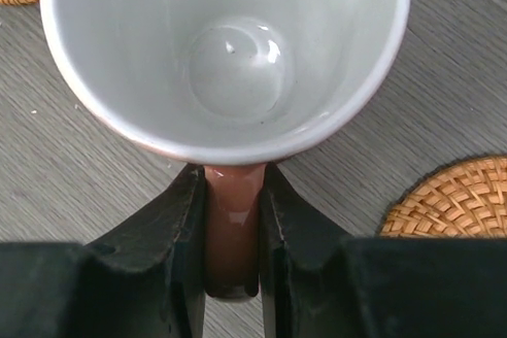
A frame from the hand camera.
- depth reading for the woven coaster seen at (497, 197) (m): 0.188
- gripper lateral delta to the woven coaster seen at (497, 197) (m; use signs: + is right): 0.111
